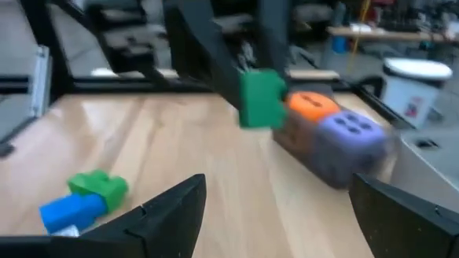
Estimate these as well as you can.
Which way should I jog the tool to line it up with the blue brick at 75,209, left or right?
Left
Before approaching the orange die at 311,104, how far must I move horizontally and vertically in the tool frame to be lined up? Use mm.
Right by 84 mm; down by 34 mm
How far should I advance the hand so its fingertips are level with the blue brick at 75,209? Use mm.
131 mm
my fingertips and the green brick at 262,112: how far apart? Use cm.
5.1 cm
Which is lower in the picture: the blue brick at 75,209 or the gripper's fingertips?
The blue brick at 75,209
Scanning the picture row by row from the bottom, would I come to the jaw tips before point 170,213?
No
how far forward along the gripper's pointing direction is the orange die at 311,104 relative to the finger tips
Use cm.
30.8 cm
